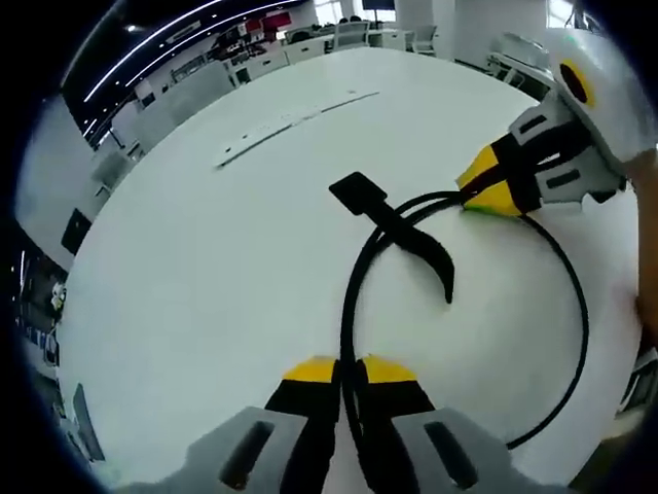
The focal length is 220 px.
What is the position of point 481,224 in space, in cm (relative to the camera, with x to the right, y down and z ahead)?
(11.4, -2.5, 15.5)

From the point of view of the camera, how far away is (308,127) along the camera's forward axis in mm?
266

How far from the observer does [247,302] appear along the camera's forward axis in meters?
0.155

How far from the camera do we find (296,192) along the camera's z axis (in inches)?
7.93

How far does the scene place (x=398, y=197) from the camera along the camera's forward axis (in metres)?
0.180

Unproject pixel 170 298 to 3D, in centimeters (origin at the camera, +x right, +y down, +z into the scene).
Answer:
(-18.2, 4.6, 16.8)

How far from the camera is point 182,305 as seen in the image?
16.2 cm

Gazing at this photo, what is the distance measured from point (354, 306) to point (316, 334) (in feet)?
0.105

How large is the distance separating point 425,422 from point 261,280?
0.148 metres

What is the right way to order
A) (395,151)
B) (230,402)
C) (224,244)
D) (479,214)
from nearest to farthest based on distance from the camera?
(230,402), (479,214), (224,244), (395,151)

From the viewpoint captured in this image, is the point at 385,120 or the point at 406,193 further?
the point at 385,120

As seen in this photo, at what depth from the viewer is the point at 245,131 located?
0.305 metres

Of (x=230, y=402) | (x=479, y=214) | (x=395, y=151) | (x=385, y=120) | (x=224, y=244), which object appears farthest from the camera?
(x=385, y=120)

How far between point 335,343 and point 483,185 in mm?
166

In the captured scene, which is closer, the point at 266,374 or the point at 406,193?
the point at 266,374

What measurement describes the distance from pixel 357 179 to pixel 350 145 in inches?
2.42

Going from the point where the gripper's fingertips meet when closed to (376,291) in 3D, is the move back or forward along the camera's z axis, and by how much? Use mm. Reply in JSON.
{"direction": "forward", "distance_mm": 20}

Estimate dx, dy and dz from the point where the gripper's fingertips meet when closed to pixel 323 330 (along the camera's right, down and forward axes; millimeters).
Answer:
(-12, 0, 13)

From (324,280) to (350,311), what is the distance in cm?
3.1

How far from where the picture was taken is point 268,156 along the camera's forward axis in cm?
24.4

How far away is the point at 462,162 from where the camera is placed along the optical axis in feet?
0.631

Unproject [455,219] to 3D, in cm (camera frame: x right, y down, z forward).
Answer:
(9.1, -2.8, 16.1)

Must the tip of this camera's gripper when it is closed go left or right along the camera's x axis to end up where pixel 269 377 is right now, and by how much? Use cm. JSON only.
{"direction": "left", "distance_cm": 4.9}

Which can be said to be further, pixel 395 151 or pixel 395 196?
pixel 395 151

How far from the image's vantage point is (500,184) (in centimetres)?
12.3

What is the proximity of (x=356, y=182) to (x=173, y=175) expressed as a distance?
0.364 metres

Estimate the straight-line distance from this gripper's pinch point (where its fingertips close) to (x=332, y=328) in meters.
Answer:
0.014
